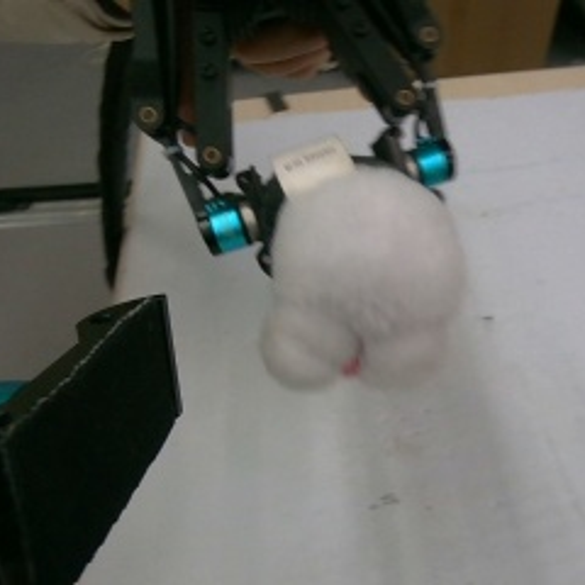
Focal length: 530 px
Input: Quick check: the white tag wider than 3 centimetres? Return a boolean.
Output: False
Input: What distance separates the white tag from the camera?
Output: 12.2 centimetres from the camera.
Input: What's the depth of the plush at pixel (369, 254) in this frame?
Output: Roughly 10.8 centimetres.
